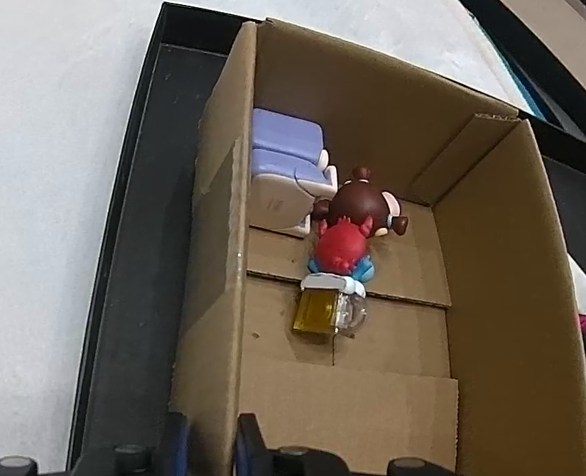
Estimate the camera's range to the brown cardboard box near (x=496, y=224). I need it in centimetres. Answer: 27.7 cm.
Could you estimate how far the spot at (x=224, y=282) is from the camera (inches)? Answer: 6.4 in.
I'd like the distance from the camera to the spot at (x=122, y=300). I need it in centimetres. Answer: 24.8 cm.
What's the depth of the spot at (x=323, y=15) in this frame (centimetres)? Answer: 41.6 cm.
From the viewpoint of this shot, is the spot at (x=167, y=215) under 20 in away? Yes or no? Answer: Yes.
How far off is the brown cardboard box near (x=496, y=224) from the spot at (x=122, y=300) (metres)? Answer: 0.201 m.
